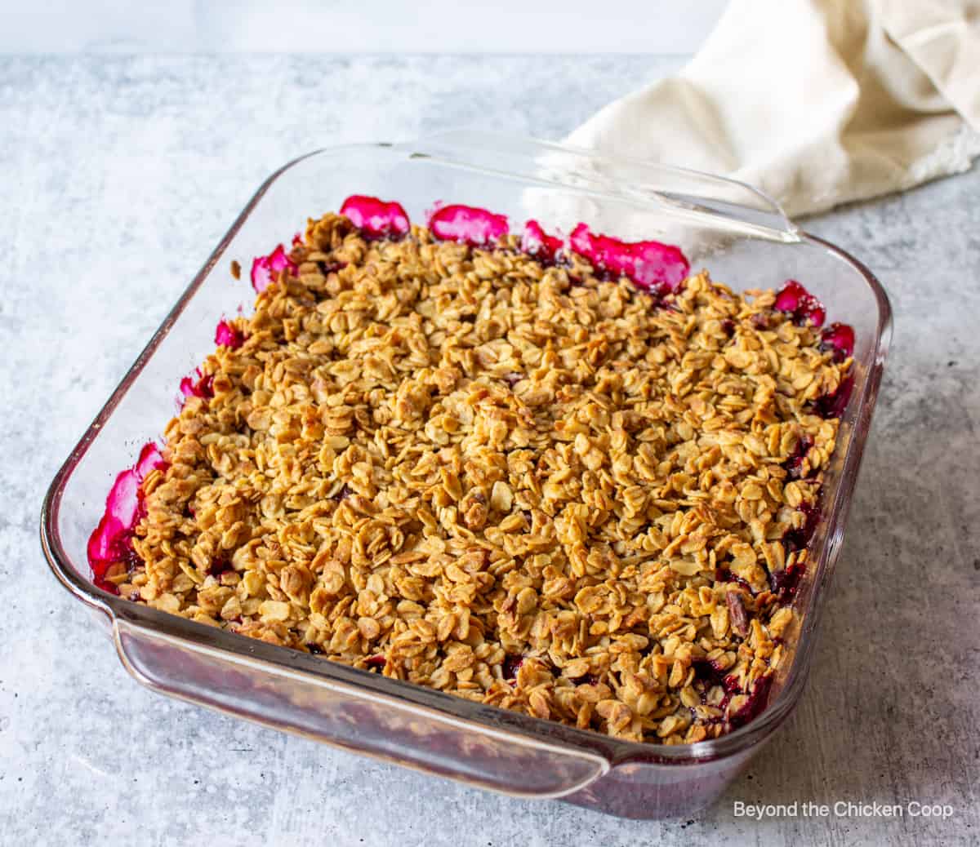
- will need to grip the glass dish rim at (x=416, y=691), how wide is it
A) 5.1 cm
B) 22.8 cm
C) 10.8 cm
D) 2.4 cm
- B
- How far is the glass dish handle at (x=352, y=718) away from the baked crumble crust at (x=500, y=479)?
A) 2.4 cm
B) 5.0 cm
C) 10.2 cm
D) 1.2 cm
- C
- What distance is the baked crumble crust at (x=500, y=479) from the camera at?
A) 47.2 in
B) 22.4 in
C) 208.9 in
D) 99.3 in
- B
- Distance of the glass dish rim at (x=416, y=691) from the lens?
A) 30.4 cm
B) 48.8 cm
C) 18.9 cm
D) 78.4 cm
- B
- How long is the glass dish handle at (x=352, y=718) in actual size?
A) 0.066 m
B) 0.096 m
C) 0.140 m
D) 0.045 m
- C
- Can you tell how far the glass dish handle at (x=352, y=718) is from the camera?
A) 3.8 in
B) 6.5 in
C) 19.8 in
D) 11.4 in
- C
